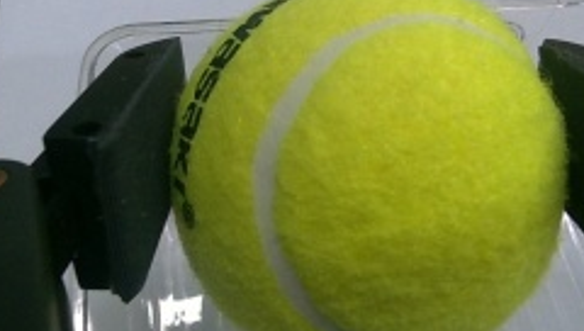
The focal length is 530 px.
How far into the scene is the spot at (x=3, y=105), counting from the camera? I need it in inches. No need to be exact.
~8 inches
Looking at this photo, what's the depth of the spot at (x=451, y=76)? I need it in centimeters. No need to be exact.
~6 centimeters
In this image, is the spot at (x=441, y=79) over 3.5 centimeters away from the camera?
yes
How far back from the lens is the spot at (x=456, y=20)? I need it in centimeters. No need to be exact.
~7 centimeters
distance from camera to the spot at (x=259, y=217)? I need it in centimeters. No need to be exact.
~6 centimeters
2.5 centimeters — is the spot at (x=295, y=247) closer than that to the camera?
no
